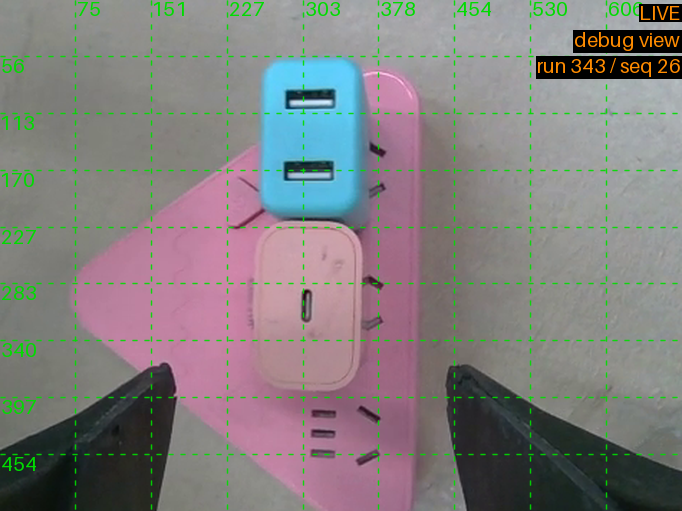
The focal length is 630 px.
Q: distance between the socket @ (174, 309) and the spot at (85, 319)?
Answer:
3.1 cm.
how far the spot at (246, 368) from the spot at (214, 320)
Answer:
1.8 cm.
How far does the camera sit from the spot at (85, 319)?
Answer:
20.3 cm.
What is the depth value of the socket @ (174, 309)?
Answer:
19.9 cm.
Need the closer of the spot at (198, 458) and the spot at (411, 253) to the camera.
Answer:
The spot at (411, 253).
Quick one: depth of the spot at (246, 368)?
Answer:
19.5 cm.
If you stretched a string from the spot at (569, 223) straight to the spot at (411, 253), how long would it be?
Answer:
5.7 cm.
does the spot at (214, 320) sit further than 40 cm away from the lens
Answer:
No.
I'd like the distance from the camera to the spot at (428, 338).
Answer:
22.2 cm.
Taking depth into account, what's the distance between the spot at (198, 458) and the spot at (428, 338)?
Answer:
10.5 cm.
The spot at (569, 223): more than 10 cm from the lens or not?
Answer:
Yes.
